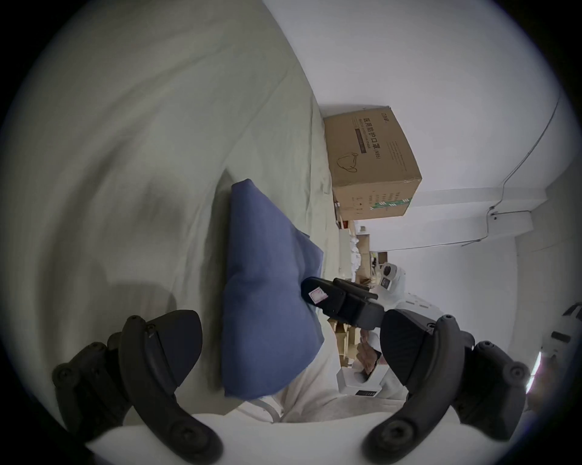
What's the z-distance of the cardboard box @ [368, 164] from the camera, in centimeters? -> 81.4
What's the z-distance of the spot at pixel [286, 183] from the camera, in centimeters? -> 28.6
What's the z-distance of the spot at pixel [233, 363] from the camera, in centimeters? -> 10.4
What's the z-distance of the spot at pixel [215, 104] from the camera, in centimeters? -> 13.0
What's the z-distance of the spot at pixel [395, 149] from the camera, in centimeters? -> 77.2
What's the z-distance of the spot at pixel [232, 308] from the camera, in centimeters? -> 11.9
